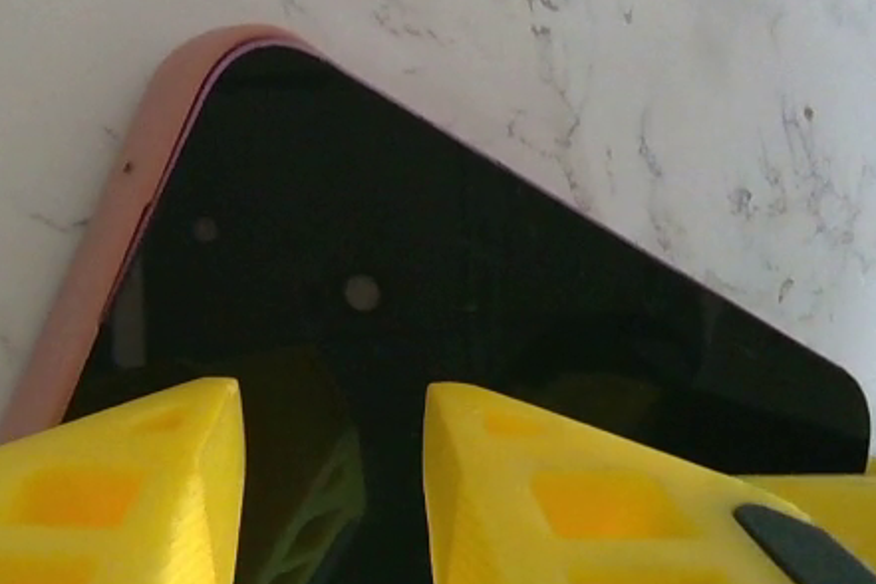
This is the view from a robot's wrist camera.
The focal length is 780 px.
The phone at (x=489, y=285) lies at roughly twelve centimetres from the camera.
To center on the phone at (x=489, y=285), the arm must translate right.
